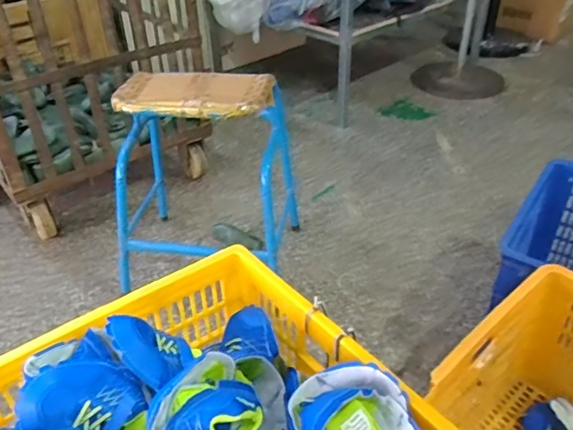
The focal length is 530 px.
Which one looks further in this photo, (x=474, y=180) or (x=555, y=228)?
(x=474, y=180)

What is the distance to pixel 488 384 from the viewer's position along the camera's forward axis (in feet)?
3.294

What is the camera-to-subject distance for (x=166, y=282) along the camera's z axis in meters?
0.809

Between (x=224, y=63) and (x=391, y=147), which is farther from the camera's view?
(x=224, y=63)

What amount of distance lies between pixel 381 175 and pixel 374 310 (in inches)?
23.88

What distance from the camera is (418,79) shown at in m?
2.442

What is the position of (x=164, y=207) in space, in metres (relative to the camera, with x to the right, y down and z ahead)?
(-0.356, -0.022, 1.549)

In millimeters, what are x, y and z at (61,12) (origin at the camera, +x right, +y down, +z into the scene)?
(-535, -481, 1258)

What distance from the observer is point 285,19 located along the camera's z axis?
6.650 ft

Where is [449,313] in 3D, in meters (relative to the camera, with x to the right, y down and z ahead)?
(0.397, 0.239, 1.290)

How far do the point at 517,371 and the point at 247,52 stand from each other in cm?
202.1

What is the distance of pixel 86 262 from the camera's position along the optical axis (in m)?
1.419

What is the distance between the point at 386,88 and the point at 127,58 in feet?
4.233

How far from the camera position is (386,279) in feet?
4.585

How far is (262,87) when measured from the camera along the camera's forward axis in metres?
1.113

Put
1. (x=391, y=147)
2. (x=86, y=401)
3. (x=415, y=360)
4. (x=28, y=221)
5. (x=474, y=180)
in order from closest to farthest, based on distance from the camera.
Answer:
1. (x=86, y=401)
2. (x=415, y=360)
3. (x=28, y=221)
4. (x=474, y=180)
5. (x=391, y=147)

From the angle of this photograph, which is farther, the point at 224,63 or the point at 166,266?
the point at 224,63

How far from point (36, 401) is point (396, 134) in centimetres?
177.0

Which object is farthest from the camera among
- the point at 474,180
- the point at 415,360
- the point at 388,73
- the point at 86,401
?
the point at 388,73

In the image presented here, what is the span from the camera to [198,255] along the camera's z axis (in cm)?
133.6

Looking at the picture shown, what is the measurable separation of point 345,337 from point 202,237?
35.43 inches

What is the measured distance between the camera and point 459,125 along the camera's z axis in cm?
217.9

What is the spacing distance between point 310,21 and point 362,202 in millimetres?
759
